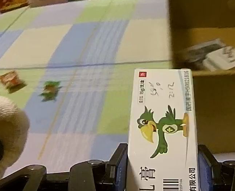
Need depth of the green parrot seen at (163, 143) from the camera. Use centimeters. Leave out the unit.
13.4
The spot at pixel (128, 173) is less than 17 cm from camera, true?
yes
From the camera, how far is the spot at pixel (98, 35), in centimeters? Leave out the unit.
61.0
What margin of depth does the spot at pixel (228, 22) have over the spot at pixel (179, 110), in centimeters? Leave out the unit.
39.5
